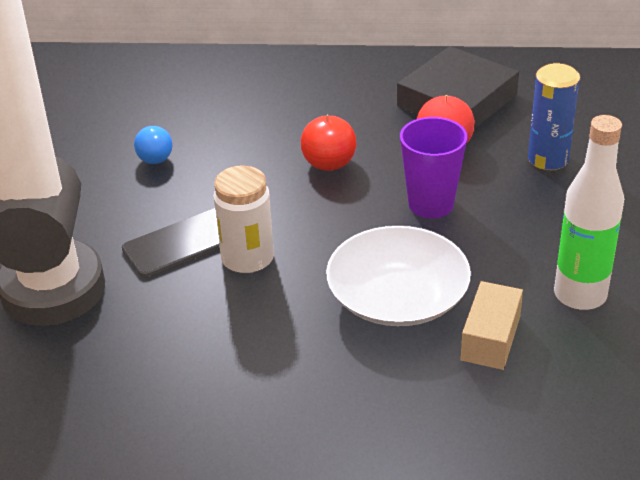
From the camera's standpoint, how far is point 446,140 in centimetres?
139.7

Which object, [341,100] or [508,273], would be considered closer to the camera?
[508,273]

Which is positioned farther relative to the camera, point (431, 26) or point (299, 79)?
point (431, 26)

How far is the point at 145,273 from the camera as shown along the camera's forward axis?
133.3 centimetres

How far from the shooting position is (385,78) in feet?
5.435

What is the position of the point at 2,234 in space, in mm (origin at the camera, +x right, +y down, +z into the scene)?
(-337, -6, 1202)

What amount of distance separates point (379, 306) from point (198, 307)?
207mm

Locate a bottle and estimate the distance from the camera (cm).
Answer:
[591, 221], 119.0 cm

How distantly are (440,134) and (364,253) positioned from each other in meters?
0.187

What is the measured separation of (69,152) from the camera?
5.054 feet

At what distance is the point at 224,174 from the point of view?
1290 mm

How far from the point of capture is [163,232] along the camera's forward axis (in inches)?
54.65

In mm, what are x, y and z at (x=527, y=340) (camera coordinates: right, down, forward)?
(227, 110, 1236)

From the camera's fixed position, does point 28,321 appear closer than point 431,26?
Yes

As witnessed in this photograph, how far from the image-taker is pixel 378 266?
4.360 feet

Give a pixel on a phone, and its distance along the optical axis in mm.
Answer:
(173,244), 1370 mm

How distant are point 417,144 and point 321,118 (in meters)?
0.140

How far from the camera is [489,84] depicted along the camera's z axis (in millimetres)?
1562

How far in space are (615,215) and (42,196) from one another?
60.6cm
